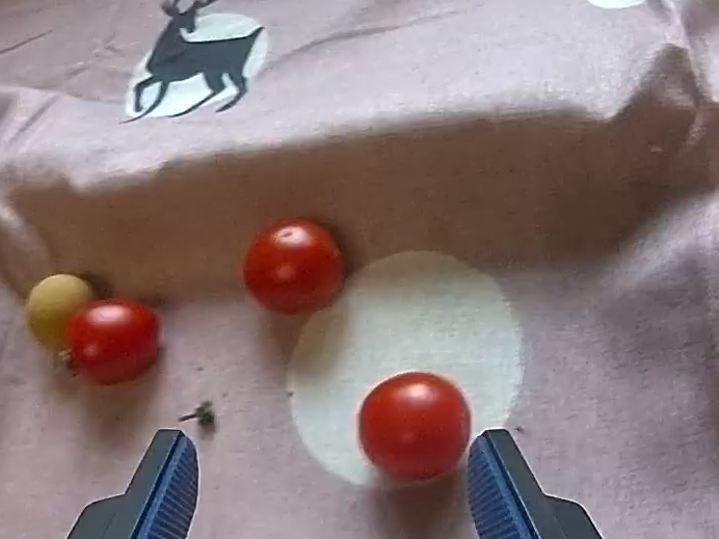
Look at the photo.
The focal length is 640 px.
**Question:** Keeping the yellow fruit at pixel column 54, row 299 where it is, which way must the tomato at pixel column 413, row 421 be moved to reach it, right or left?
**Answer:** left

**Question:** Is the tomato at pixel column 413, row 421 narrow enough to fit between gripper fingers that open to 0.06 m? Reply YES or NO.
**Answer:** YES

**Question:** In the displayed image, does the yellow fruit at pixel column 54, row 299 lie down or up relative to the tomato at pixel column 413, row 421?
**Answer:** up

